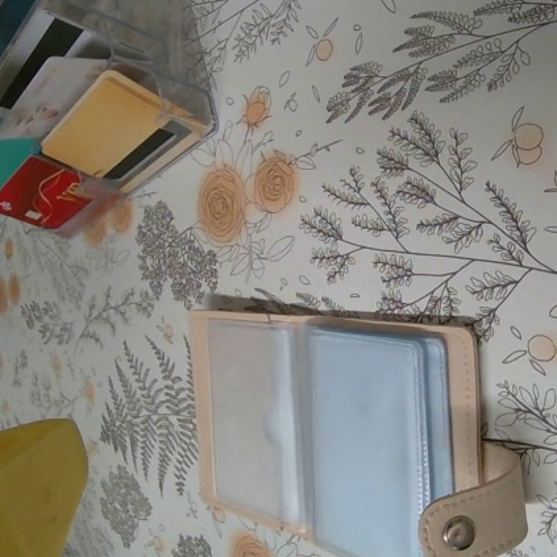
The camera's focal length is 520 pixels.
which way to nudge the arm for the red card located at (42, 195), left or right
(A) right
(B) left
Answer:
B
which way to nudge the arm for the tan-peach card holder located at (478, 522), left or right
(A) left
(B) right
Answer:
B
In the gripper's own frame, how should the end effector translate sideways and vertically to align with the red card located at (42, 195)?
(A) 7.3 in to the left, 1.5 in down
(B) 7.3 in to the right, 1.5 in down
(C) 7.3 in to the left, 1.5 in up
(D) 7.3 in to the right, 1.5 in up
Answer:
A
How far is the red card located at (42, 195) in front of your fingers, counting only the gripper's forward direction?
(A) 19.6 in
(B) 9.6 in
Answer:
B
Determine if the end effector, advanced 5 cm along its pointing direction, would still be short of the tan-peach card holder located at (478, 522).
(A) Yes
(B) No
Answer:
B
